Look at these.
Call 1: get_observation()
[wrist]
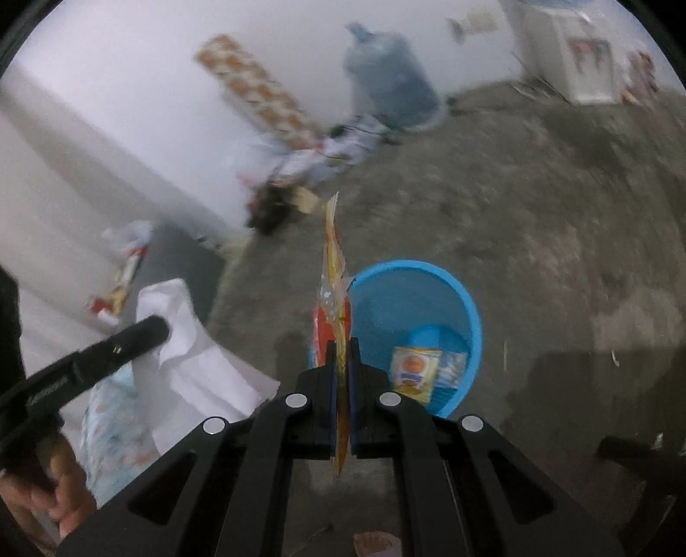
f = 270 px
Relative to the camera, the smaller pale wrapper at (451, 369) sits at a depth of 44.1 cm.
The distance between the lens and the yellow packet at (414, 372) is 46.6 cm.
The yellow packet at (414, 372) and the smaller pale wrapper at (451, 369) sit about 7.1 cm from each other.
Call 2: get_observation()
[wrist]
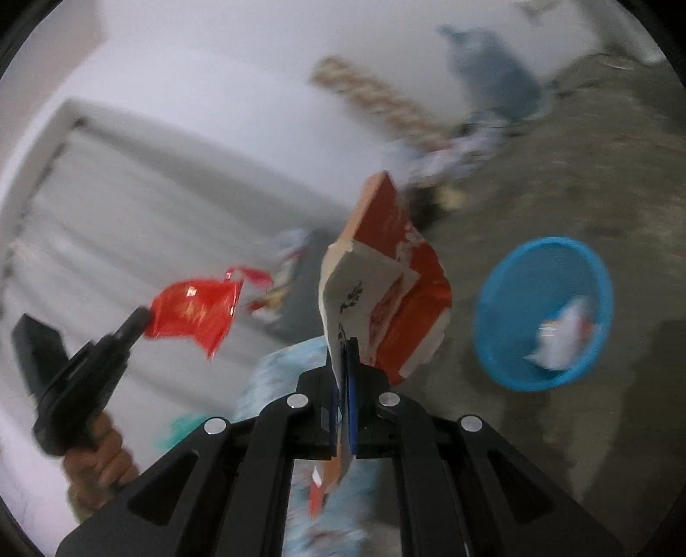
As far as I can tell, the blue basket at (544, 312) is 44.9 cm from the camera.
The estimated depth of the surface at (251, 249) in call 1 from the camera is 115.9 cm.
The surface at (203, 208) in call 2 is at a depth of 136.6 cm.
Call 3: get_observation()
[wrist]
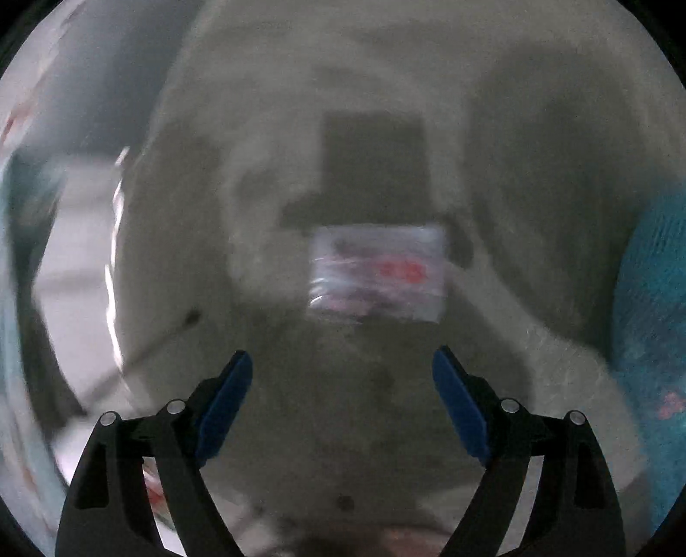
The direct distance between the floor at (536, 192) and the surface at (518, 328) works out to 9.2 cm.
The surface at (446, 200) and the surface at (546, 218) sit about 7.4 cm from each other.
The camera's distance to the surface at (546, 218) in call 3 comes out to 13.6 cm.
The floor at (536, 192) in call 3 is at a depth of 13.8 cm.
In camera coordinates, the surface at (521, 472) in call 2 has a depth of 4.0 cm.
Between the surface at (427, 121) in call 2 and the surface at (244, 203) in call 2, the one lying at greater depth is the surface at (244, 203) in call 2.
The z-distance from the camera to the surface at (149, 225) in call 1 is 105.0 cm.
